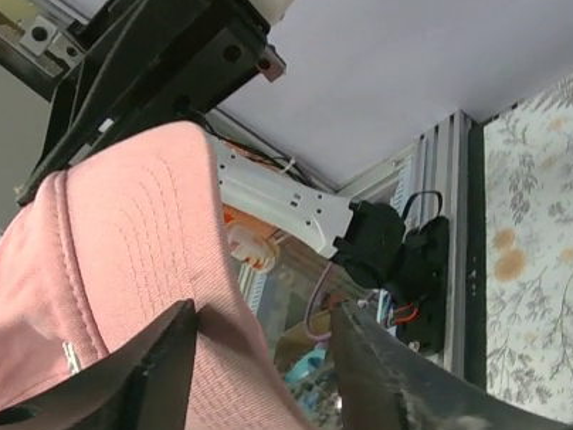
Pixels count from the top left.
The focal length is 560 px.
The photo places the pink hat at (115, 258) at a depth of 0.175 metres.
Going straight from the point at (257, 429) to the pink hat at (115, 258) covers 0.069 metres.
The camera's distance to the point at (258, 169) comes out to 0.629 metres.
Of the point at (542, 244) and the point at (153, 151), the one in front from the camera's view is the point at (153, 151).
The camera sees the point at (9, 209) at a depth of 2.176 metres.
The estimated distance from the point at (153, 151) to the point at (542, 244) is 0.537 metres.
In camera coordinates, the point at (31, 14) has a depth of 0.894 metres.
